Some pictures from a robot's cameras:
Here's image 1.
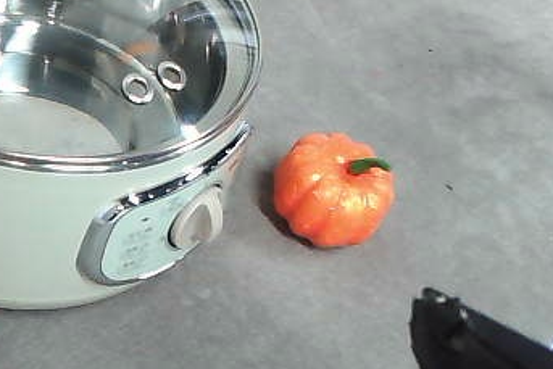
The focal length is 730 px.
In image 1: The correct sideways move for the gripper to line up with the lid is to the left.
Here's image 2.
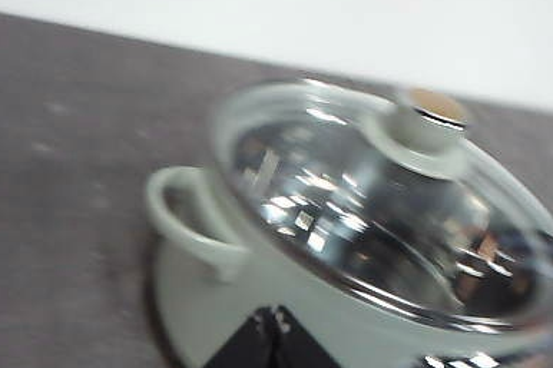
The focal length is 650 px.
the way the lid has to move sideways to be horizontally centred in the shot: left.
